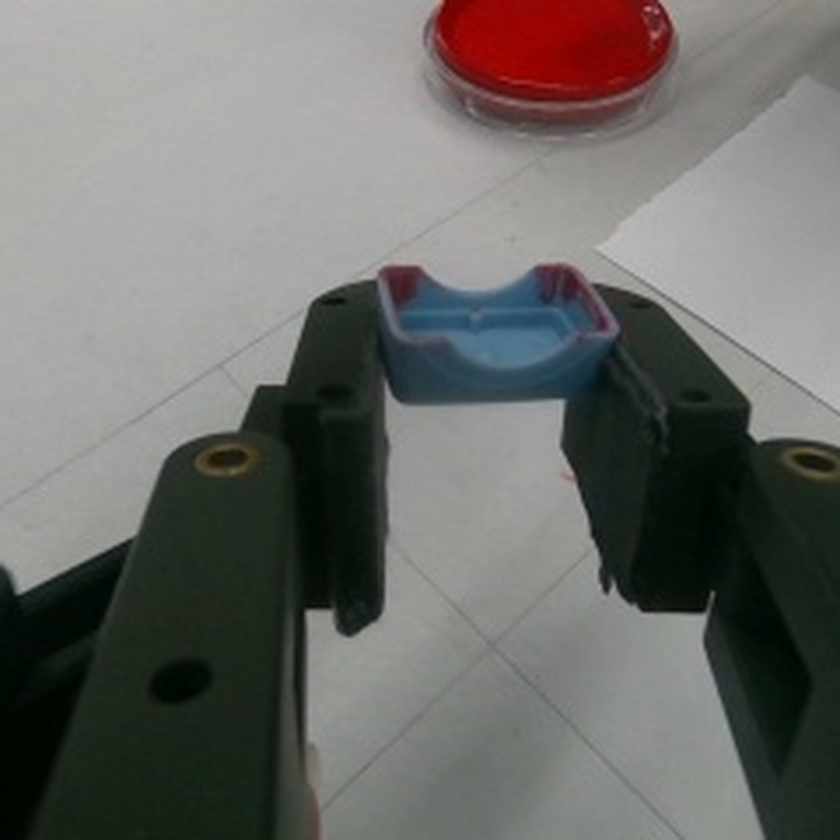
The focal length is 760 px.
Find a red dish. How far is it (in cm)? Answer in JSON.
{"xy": [551, 43], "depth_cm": 23.8}
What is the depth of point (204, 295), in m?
0.195
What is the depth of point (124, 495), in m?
0.163
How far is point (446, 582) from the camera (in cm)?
15.1
